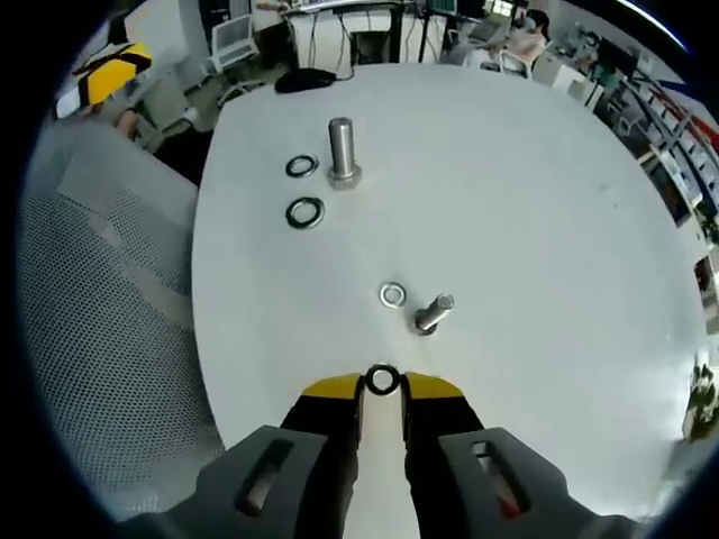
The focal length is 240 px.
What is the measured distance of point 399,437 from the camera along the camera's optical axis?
13.4 cm

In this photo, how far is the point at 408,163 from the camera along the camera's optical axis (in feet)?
0.759

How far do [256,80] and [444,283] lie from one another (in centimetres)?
321.3

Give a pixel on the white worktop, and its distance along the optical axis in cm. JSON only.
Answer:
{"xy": [539, 202], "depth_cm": 22.1}

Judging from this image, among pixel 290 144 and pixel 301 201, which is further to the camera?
pixel 290 144

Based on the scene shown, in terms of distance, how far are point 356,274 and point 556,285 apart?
188 mm

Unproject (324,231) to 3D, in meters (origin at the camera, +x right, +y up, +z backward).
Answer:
(-0.042, 0.031, -0.195)

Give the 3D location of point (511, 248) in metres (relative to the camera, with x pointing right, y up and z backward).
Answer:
(0.126, 0.019, -0.194)

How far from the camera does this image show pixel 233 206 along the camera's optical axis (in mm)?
209

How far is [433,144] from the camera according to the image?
0.248m

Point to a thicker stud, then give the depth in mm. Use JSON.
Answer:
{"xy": [340, 152], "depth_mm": 180}

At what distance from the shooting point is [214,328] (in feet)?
0.523

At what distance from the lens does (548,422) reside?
0.130 metres

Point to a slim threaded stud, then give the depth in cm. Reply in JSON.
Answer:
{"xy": [433, 313], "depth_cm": 12.5}

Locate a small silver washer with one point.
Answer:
(382, 381)

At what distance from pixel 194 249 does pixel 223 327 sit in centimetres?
9.2

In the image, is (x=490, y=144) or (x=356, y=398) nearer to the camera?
(x=356, y=398)

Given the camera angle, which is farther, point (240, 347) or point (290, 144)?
point (290, 144)

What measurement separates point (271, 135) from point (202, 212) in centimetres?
13.6

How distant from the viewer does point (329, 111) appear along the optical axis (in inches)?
10.96

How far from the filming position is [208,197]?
0.216 meters
